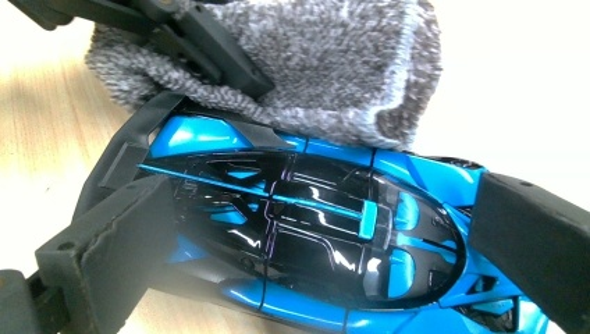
Operator: Which is farther from the spot the photo was taken from, the surface at (255, 16) or the surface at (451, 118)?
Robot: surface at (451, 118)
Operator: How far does the surface at (429, 258) sit from the sock at (313, 57)? I need it in cm.
Robot: 7.4
Operator: Please determine how far apart the surface at (400, 276) and the surface at (451, 118) are. I need it in cm.
Robot: 9.0
Operator: In this picture, how far from the camera is the sock at (313, 57)? I need it in cm.
Robot: 10.3
Operator: If you stretched a string from the surface at (246, 227) straight to the surface at (316, 298), how long would it be? I need it in cm.
Robot: 2.9
Operator: The surface at (416, 269) closer than 6 centimeters to the lens? Reply YES or NO.
Robot: NO.
Operator: I want to know how far the surface at (400, 276) is from the camera. I need it in cm.
Robot: 8.8
Operator: Tell me how far it is between the surface at (416, 269) and the surface at (255, 16). I need it in cm.
Robot: 9.5
